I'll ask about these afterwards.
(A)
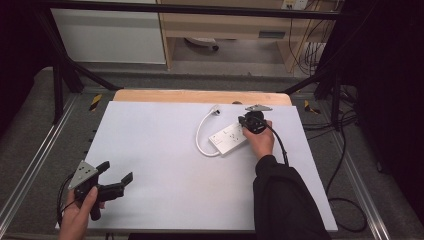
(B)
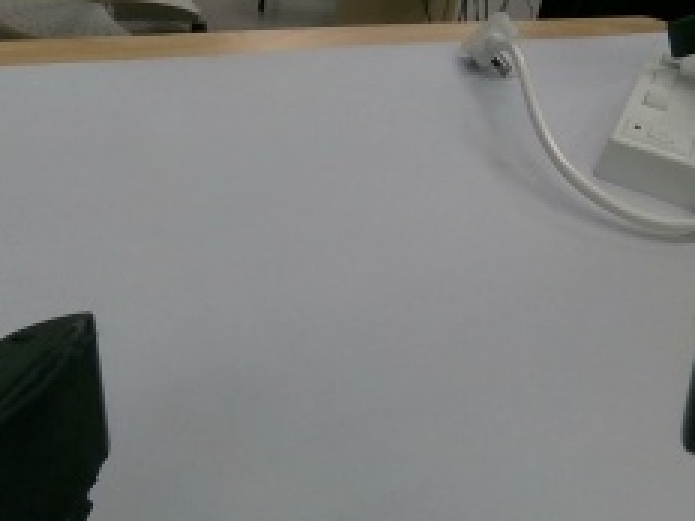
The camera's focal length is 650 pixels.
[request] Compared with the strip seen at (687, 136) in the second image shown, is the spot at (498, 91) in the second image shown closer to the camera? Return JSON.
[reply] {"estimate": false}
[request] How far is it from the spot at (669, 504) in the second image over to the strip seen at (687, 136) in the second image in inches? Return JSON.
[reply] {"estimate_in": 9.6}
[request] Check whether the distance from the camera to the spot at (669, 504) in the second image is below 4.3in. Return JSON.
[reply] {"estimate": false}
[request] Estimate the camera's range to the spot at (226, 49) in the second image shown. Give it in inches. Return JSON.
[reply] {"estimate_in": 19.9}
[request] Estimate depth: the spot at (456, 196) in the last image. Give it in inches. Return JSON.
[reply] {"estimate_in": 13.3}
